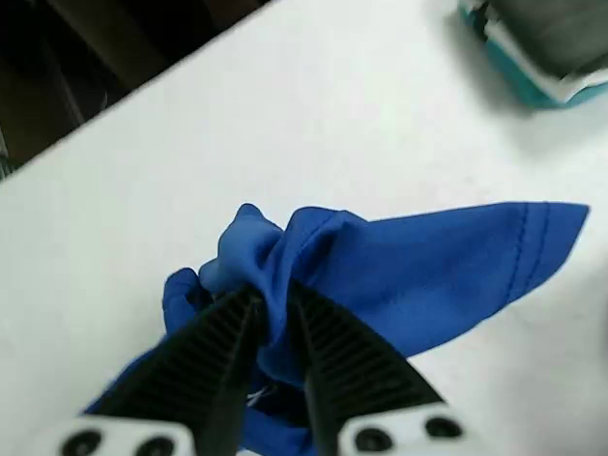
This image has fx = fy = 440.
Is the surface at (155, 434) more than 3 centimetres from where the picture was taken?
yes
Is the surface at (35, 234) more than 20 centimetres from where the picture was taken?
yes
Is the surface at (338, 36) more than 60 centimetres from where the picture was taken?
no
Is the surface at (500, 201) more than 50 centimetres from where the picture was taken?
no
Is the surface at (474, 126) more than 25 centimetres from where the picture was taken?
yes
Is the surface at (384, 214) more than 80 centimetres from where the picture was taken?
no
